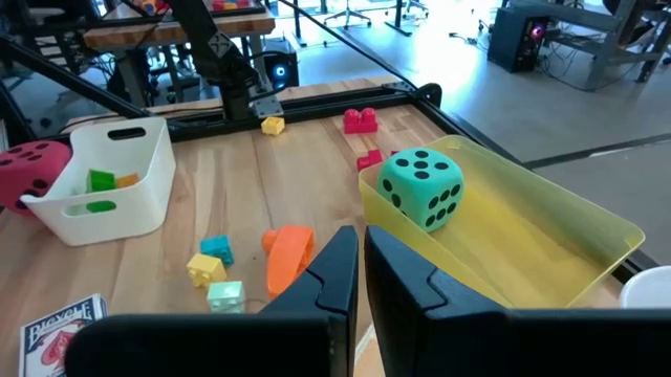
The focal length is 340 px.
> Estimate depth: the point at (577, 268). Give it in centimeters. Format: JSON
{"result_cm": 38.3}
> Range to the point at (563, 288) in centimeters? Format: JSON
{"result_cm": 36.5}
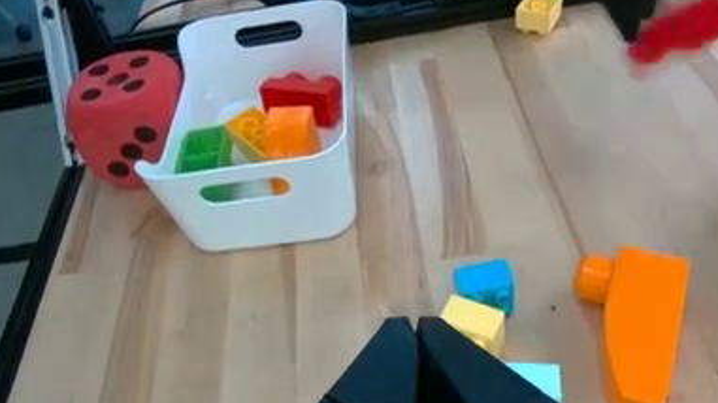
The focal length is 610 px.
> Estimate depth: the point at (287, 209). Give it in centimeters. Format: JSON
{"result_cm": 40.8}
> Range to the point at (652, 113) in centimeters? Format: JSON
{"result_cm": 46.9}
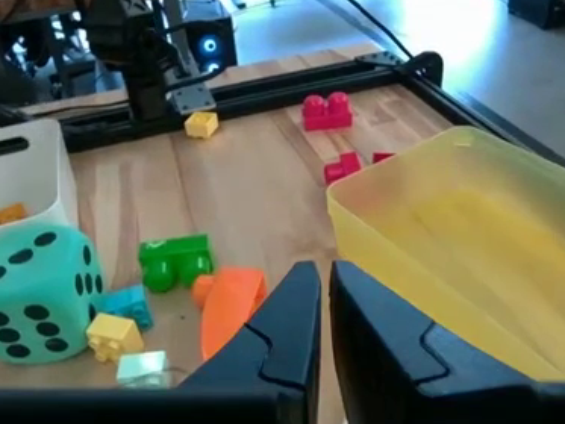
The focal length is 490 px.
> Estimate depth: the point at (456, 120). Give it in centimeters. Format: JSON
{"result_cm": 62.3}
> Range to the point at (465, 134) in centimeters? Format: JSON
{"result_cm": 50.5}
